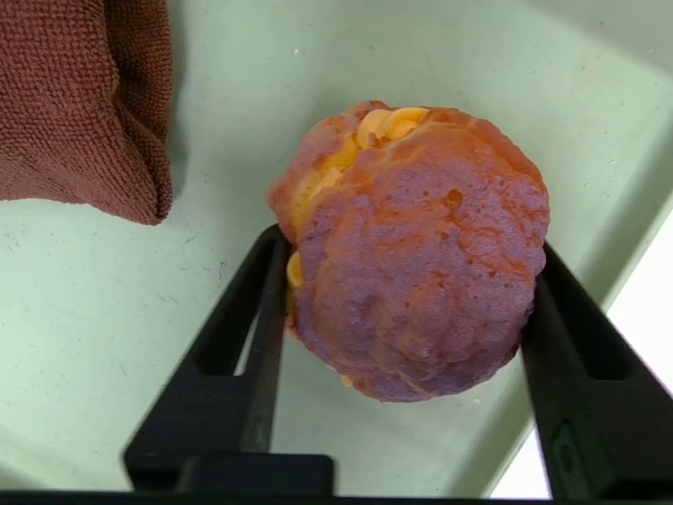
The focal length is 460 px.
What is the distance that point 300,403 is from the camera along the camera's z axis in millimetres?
157

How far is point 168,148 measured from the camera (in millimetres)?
147

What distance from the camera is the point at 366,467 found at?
0.158 metres

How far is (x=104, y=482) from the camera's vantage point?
0.169 meters

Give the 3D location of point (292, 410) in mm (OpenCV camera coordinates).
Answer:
(-15, 55, 157)

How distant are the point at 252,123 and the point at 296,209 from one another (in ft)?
0.143

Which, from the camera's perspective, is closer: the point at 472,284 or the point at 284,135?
the point at 472,284

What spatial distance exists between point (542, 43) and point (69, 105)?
0.407 ft

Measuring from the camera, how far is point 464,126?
0.103 m

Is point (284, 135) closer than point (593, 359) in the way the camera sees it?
No

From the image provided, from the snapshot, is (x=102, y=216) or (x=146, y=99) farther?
(x=102, y=216)

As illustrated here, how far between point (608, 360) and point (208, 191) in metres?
0.119

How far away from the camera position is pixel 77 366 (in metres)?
0.163

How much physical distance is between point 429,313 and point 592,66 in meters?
0.096

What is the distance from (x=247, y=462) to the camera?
0.064 metres

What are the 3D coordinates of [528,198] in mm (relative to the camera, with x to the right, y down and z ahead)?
(42, -12, 97)

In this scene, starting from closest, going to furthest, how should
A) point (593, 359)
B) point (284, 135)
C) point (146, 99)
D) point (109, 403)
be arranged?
point (593, 359) < point (146, 99) < point (284, 135) < point (109, 403)

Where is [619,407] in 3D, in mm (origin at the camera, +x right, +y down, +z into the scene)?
(48, 26, 74)

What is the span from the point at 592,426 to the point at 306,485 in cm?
4.7

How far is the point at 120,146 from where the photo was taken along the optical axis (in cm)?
10.5

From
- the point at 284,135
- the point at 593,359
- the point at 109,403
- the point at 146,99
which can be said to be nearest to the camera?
the point at 593,359

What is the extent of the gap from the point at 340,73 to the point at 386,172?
0.055 m

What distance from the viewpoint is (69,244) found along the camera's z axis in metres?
0.155
